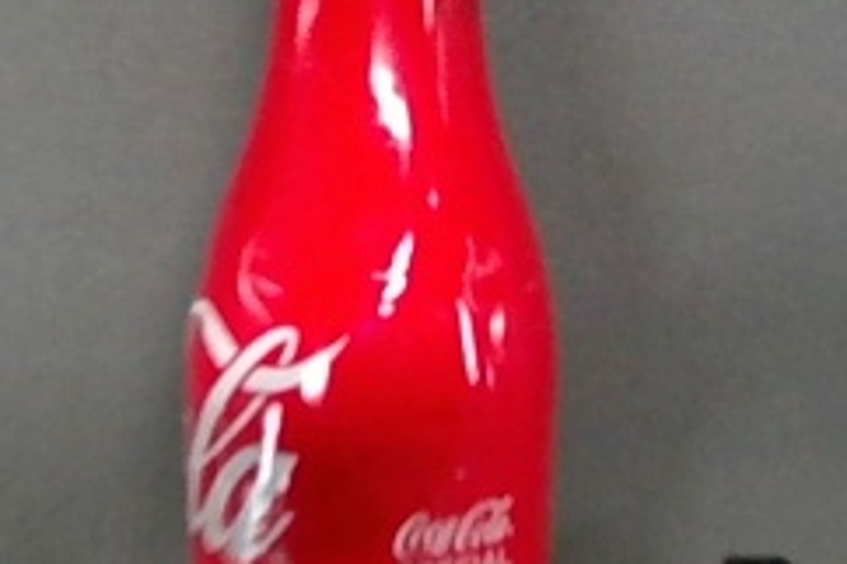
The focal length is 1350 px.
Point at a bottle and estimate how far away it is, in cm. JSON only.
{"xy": [372, 345], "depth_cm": 16.0}
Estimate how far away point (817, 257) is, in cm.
21.3
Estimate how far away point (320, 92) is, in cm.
17.1
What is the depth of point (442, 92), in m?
0.17
